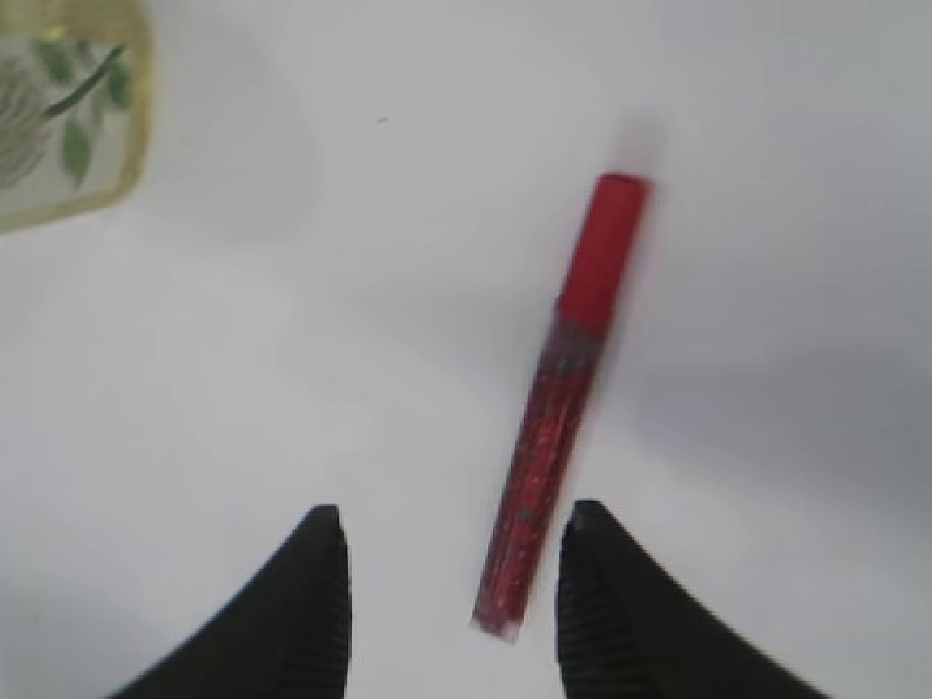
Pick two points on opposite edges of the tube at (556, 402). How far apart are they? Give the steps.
Real size ≈ 1.4 cm
Opposite edges: (529, 394), (583, 411)
Size in pixels = sqrt((583 - 529)^2 + (411 - 394)^2) = 57 px
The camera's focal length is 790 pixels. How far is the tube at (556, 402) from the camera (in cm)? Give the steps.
Distance from the camera = focal length * real size / size in pixels = 790 * 1.4 / 57 = 19.4 cm
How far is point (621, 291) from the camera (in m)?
0.19
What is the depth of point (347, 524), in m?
0.24
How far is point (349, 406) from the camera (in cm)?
22.9
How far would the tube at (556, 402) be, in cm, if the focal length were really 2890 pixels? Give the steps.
Distance from the camera = focal length * real size / size in pixels = 2890 * 1.4 / 57 = 71.0 cm
